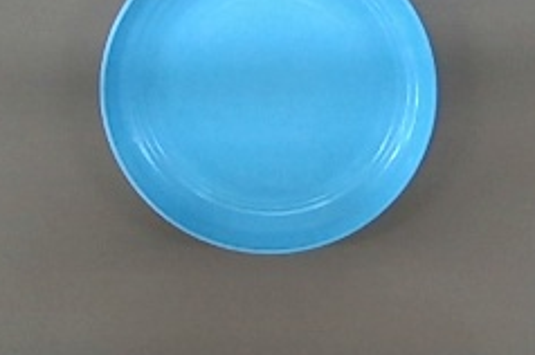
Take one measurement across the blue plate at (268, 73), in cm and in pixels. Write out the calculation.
Real span ~ 19.4 cm
Edge pixels: (102, 90), (434, 90)
Apparent span = 434 - 102 = 332 px
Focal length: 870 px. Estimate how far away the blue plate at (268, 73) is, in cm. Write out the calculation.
Distance = focal length * real span / apparent span = 870 * 19.4 / 332 = 50.8 cm
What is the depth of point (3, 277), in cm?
56.7
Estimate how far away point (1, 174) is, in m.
0.549
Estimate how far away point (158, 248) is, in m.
0.560
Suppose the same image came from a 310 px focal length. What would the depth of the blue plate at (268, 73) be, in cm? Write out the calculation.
Distance = focal length * real span / apparent span = 310 * 19.4 / 332 = 18.1 cm
